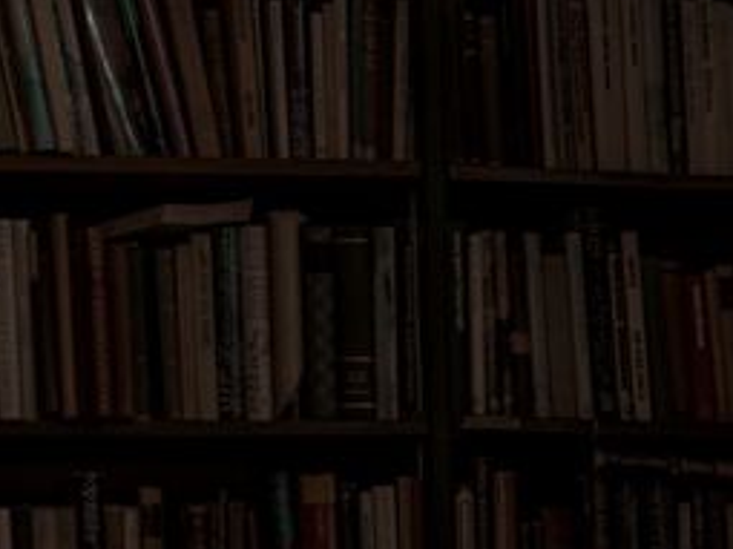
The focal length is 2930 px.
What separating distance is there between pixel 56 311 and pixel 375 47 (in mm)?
520

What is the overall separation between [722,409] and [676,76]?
430 mm

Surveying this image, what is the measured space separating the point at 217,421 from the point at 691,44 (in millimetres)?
793

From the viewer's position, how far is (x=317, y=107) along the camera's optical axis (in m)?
3.63

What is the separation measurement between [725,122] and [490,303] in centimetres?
40

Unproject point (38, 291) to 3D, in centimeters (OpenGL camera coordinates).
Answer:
(-40, -2, -357)

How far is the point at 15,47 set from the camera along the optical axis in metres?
3.58

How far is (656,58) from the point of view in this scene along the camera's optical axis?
12.3 ft

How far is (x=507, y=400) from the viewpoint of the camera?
3.64m

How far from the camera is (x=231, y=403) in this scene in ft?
11.7

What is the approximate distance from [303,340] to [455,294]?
0.65ft

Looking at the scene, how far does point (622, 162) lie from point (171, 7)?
1.97 ft

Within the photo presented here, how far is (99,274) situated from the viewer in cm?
358

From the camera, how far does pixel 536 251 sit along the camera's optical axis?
12.1 ft

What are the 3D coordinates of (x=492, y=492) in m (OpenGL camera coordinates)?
(0.16, -0.27, -3.64)

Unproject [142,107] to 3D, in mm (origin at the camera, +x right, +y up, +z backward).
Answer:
(-275, 205, -3594)

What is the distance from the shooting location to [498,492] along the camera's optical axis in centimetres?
363

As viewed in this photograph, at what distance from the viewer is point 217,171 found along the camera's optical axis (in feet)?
11.7
